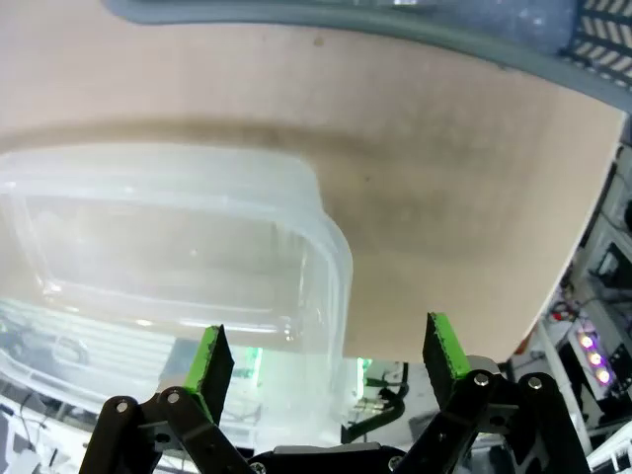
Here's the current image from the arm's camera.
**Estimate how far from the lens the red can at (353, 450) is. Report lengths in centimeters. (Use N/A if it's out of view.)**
N/A

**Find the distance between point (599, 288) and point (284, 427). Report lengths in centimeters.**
They're about 132.6 cm apart.

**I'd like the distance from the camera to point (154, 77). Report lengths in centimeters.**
Point (154, 77) sits about 19.1 cm away.

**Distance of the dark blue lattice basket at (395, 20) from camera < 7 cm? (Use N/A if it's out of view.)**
No.

